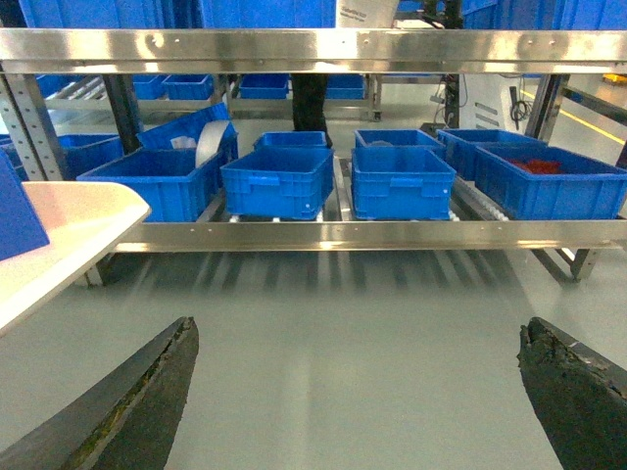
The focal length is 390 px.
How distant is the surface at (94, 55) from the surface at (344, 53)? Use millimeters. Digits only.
640
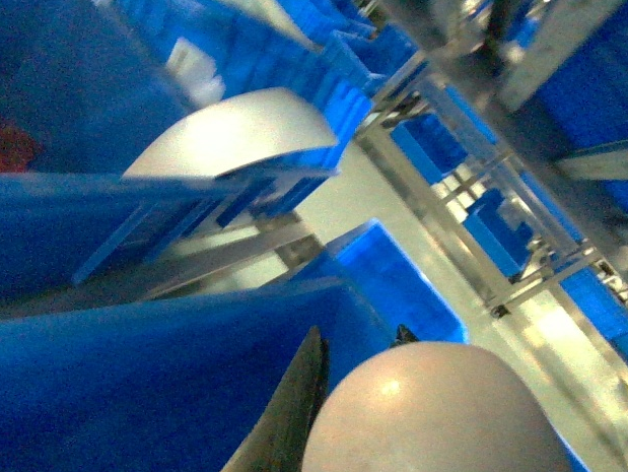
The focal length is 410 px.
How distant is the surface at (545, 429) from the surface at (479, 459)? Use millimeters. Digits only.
17
